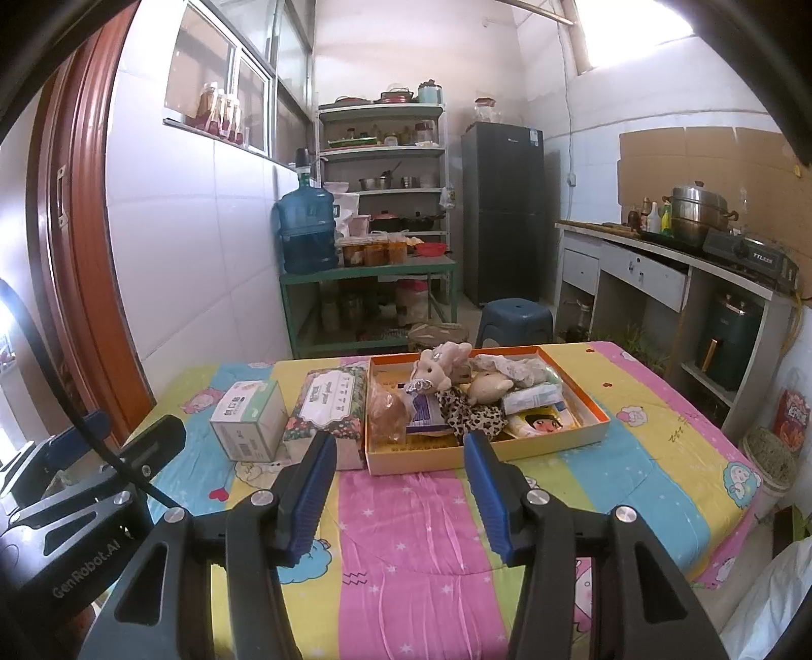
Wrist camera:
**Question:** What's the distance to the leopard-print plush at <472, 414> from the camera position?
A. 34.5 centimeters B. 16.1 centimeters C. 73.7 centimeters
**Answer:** A. 34.5 centimeters

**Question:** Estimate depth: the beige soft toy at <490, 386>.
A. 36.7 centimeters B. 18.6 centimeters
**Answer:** A. 36.7 centimeters

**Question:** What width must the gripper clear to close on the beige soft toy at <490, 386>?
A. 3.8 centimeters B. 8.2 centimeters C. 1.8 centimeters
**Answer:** A. 3.8 centimeters

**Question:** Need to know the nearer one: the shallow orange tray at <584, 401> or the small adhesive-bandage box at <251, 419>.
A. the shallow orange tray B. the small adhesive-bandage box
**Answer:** B. the small adhesive-bandage box

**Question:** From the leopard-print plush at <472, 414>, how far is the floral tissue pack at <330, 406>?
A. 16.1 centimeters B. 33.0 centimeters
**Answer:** A. 16.1 centimeters

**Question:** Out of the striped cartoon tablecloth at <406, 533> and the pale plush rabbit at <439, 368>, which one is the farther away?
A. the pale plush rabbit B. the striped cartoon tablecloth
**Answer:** A. the pale plush rabbit

